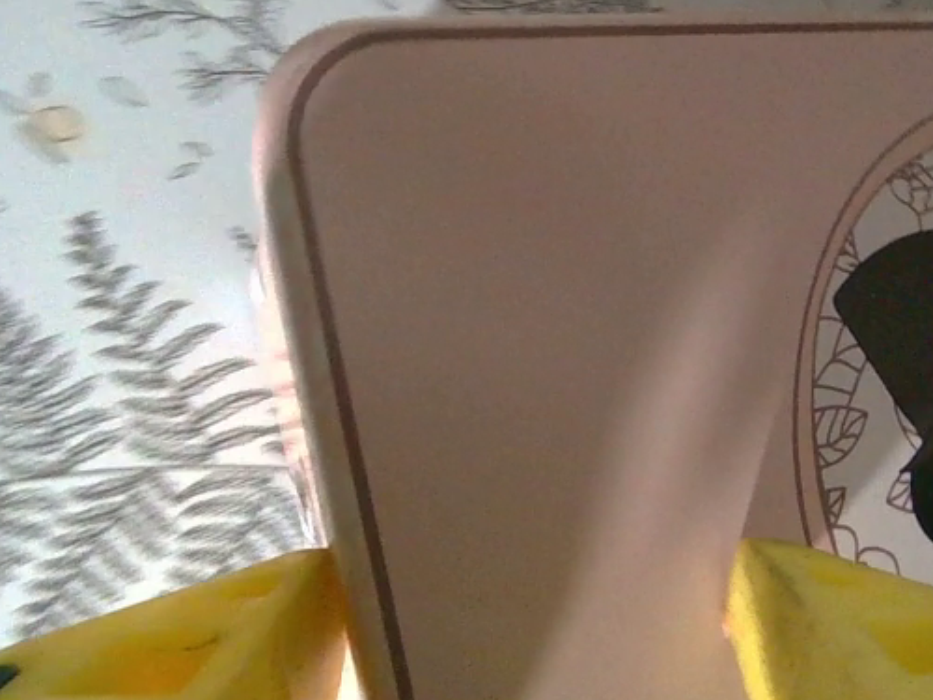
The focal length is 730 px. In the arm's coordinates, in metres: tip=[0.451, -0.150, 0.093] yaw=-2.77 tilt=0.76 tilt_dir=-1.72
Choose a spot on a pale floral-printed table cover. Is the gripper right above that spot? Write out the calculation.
Pale floral-printed table cover: at (112, 6)
Spot straight below the gripper: (541, 580)
Gap right in the picture: about -0.064 m
Gap up in the picture: about 0.111 m
Picture right, in the arm's axes = (cos(yaw), sin(yaw)) = (cos(-2.77), sin(-2.77)) = (-0.932, -0.363)
Picture up, in the arm's axes = (-sin(yaw), cos(yaw)) = (0.363, -0.932)
Move = gap right * picture right + gap up * picture up = -0.064 * (-0.932, -0.363) + 0.111 * (0.363, -0.932) = (0.100, -0.080) m
Goal = tip + move = (0.451, -0.150) + (0.100, -0.080) = (0.551, -0.230) m
Length of the move = sqrt(0.100^2 + (-0.080)^2) = 0.128 m
Lined up (within 0.02 m)? 0.128 >= 0.02, so no
